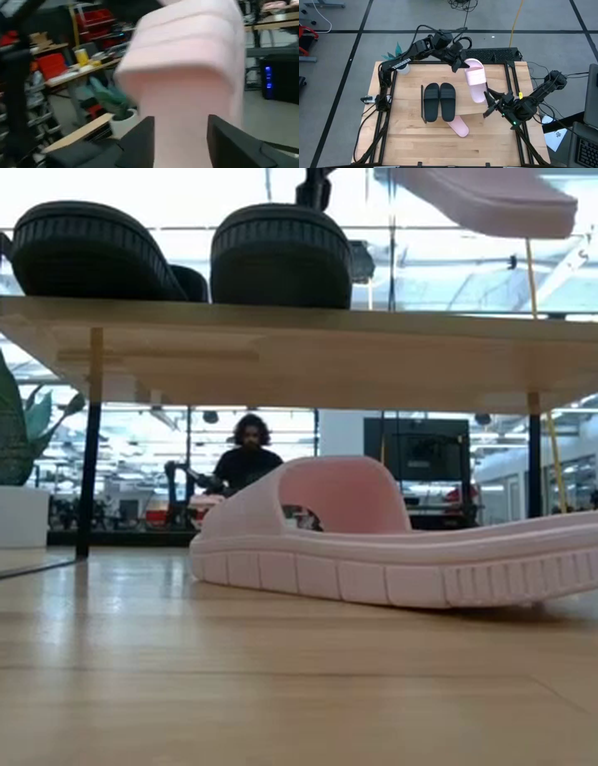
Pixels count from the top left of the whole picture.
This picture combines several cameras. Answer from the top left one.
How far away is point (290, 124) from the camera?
1952 millimetres

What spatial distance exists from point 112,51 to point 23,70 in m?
2.350

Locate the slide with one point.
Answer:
[188, 66]

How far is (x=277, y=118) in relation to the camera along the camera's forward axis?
208.7 centimetres

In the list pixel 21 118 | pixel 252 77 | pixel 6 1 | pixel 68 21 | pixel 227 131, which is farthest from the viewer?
pixel 68 21

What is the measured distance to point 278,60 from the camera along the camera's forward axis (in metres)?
2.258

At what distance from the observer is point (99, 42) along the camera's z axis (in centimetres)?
505.8

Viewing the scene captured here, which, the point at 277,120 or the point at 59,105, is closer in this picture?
the point at 277,120

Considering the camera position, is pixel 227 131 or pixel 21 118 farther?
pixel 21 118

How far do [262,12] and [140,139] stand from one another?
3.014 m

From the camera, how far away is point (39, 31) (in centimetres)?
476.2

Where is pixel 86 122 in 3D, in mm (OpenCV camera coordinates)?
(-816, 505, 2835)

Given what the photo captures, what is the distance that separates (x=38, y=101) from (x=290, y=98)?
262.2 cm

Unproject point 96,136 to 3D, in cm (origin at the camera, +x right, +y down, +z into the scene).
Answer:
(-19.2, 19.5, 80.0)

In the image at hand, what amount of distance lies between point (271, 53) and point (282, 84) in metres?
0.366

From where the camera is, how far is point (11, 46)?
471mm

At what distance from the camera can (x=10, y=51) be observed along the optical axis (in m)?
0.469

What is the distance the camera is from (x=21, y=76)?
503 mm
